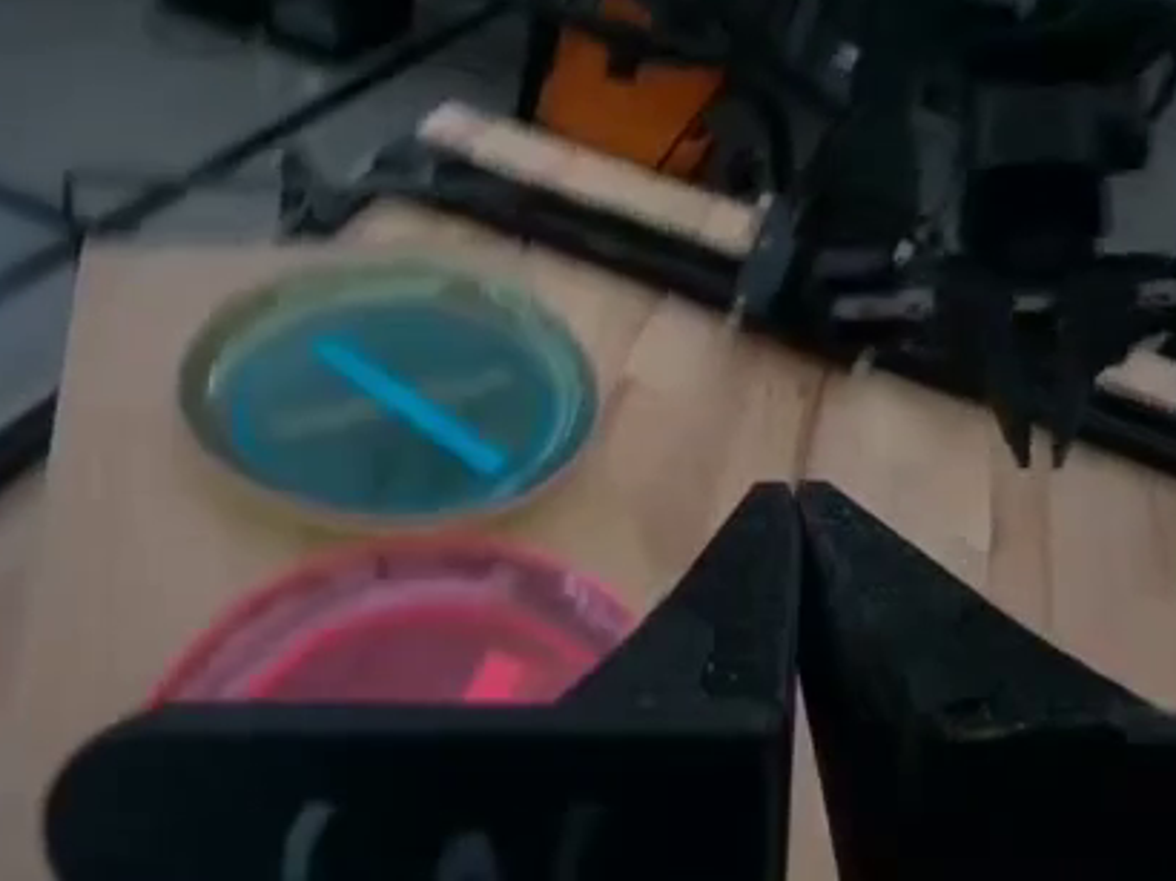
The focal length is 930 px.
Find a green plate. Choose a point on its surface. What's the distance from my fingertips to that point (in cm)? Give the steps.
Where the fingertips would meet: at (807, 536), depth ~ 11.0 cm
Green plate: at (385, 380), depth ~ 37.8 cm
Forward = object depth - fingertip depth = 37.8 - 11.0 = 26.8 cm
Right of the fingertips ~ -14.7 cm
Down from the fingertips ~ -1.6 cm
Total distance = sqrt(forward**2 + right**2 + down**2) = sqrt(26.8**2 + (-14.7)**2 + (-1.6)**2) = 30.6 cm
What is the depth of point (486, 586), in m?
0.306
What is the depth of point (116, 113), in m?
2.126
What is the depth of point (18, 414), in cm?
47.8
